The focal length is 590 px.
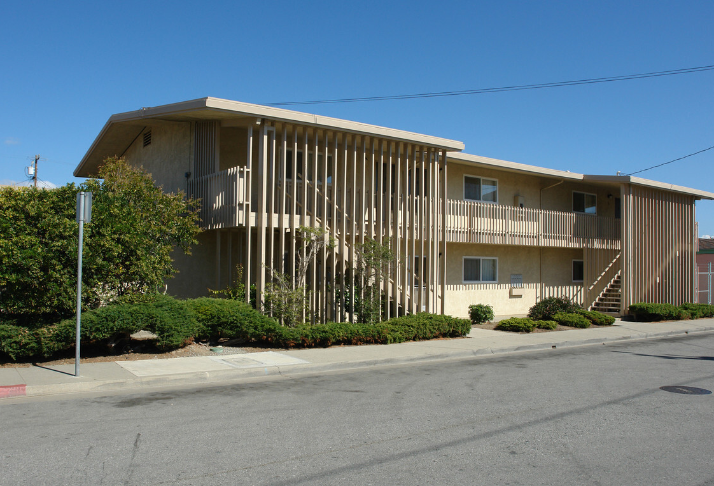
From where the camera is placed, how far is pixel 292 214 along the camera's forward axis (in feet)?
47.7

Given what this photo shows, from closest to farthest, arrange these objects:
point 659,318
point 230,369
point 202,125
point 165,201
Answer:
point 230,369, point 165,201, point 202,125, point 659,318

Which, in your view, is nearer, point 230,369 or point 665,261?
point 230,369

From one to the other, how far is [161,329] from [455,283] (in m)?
12.3

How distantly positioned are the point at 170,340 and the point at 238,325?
5.59ft

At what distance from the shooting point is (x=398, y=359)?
12.3 m

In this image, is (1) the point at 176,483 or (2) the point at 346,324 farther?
(2) the point at 346,324

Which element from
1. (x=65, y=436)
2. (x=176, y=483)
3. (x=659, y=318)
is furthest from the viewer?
(x=659, y=318)

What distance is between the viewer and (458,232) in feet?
65.1

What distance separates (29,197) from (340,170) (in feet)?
27.6

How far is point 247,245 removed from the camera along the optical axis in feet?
45.5

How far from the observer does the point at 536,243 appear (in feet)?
72.9

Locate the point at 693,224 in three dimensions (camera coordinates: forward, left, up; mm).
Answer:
(26790, -15539, 868)

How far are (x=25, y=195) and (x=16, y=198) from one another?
146 mm

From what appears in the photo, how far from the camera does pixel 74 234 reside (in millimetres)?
10519

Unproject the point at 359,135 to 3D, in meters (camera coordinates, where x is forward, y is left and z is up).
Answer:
(16.00, -0.08, 2.92)

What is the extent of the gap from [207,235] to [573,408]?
38.4ft

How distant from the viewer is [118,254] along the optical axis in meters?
11.1

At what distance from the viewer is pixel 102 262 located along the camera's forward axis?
1074cm

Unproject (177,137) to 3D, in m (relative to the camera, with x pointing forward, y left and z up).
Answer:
(17.26, 5.21, 3.07)

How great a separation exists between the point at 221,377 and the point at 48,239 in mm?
3916

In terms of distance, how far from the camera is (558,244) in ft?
74.9
